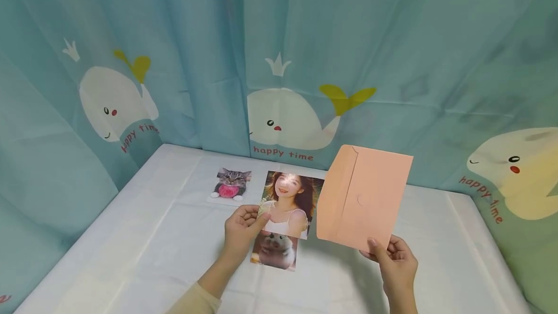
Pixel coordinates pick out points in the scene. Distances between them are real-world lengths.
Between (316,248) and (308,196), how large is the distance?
0.200m

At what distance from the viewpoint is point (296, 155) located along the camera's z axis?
0.669 m

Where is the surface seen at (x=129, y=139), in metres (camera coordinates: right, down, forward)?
(-0.469, -0.062, 0.684)

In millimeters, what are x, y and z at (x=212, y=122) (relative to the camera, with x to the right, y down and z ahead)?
(-184, -105, 610)

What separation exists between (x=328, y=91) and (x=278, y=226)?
323 millimetres

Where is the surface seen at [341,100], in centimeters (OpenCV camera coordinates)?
(13.7, -13.7, 49.2)

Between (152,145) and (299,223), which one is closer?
(299,223)

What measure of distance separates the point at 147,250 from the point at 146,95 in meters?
0.441

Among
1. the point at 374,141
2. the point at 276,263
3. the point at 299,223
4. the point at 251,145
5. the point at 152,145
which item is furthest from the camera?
the point at 152,145

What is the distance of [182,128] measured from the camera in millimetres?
671

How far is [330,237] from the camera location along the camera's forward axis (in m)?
0.450

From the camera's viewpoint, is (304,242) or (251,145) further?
(251,145)

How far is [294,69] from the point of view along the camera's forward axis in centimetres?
45.1

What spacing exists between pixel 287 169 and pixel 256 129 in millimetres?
182

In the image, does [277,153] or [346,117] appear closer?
[346,117]

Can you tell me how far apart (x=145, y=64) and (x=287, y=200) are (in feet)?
1.584

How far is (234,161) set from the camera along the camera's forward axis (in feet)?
2.344

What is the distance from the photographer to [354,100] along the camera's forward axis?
0.491 m

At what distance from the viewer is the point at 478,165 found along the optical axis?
0.619 metres

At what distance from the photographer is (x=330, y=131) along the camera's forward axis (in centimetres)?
57.4

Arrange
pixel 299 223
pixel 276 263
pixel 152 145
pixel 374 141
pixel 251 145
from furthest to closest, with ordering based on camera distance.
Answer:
pixel 152 145, pixel 251 145, pixel 374 141, pixel 276 263, pixel 299 223

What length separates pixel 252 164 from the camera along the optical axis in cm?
71.0

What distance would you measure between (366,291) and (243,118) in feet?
1.734
